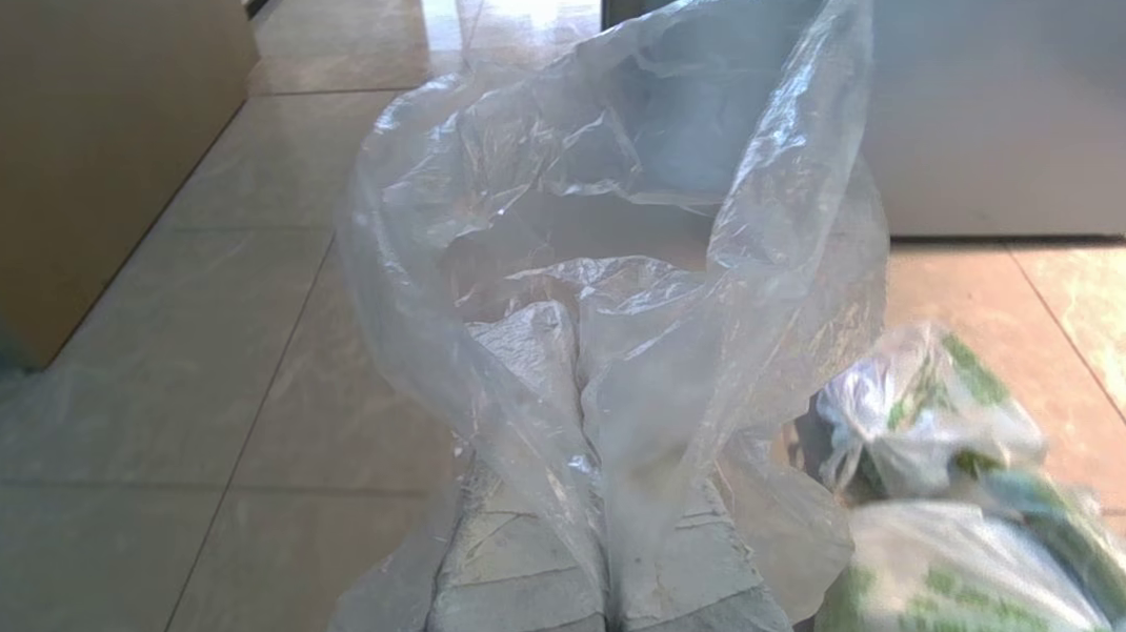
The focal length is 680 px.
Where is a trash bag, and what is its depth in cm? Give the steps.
Location: (916, 409)
Edges: (831, 438), (1004, 386)
Span in pixels = √((1004 − 831)² + (438 − 386)²) = 181 px
Real span ≈ 22.3 cm
Depth = focal length × real span / span in pixels = 680 × 22.3 / 181 = 83.8 cm
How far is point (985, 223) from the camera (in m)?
1.16
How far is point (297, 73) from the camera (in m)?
1.91
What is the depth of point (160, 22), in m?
1.42
